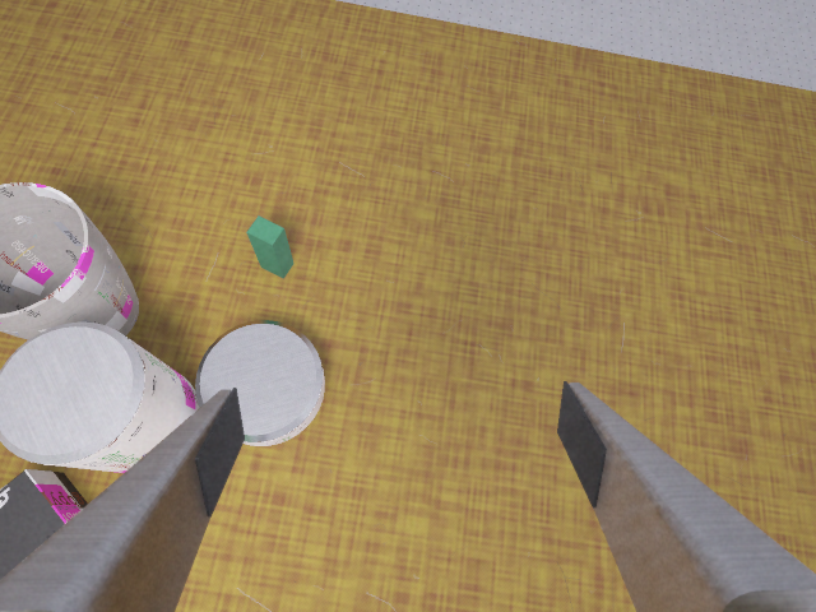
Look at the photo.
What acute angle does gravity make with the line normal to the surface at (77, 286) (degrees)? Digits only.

89

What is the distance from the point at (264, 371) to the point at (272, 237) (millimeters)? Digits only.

93

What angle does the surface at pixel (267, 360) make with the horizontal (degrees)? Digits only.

0

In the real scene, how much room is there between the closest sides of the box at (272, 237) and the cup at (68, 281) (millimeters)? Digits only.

84

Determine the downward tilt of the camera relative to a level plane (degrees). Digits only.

68

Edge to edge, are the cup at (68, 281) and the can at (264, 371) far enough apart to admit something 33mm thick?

Yes.

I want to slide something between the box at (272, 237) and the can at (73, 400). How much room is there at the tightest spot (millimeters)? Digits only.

102

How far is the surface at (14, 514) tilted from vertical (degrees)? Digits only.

90

